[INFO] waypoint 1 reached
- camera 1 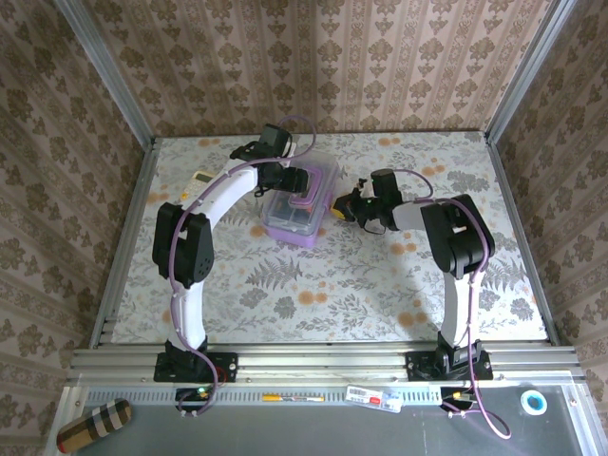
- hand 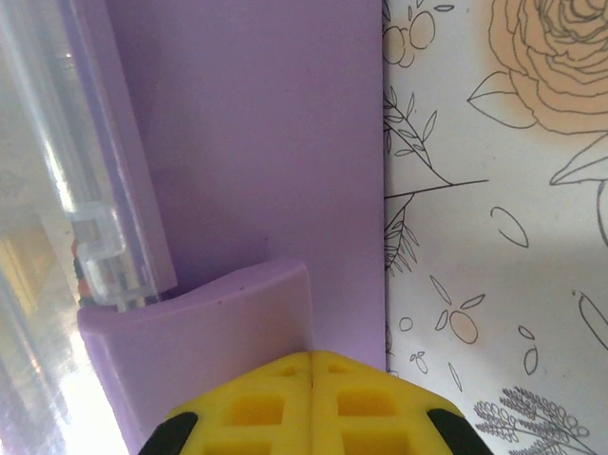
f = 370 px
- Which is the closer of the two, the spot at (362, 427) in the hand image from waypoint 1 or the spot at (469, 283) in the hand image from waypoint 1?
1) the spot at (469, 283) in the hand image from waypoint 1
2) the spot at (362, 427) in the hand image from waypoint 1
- 2) the spot at (362, 427) in the hand image from waypoint 1
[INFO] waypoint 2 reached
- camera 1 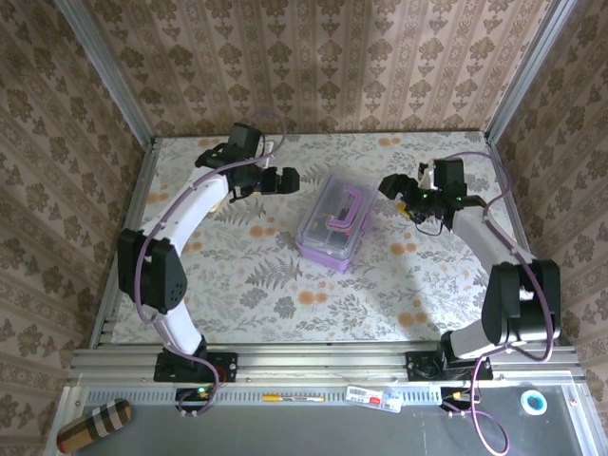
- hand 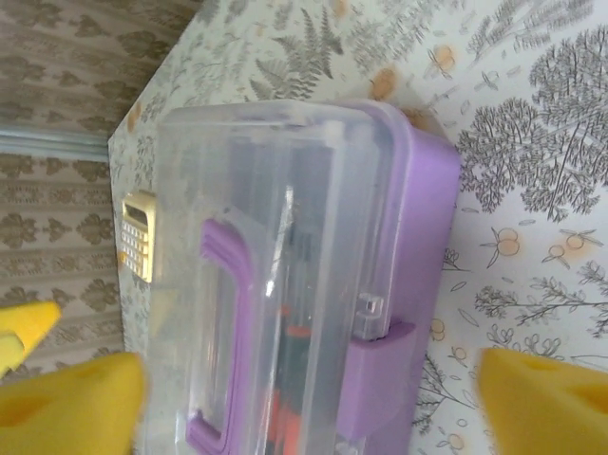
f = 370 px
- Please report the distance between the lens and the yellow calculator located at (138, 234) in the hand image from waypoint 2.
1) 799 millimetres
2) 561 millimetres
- 2) 561 millimetres
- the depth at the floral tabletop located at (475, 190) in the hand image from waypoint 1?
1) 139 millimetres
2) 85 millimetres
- 2) 85 millimetres
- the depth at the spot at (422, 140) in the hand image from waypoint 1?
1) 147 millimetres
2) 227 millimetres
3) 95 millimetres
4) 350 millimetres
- 3) 95 millimetres
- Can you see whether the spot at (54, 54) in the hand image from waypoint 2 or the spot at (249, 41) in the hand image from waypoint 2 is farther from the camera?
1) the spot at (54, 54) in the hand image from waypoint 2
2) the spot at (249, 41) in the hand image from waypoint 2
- 1) the spot at (54, 54) in the hand image from waypoint 2
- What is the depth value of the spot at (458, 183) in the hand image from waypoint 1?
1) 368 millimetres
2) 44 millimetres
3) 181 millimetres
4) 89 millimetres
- 4) 89 millimetres
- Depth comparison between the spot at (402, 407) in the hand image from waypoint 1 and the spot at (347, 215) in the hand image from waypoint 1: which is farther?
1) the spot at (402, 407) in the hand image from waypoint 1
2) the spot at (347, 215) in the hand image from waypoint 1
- 2) the spot at (347, 215) in the hand image from waypoint 1
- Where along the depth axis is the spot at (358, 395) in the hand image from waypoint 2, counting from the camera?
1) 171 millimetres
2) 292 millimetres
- 1) 171 millimetres
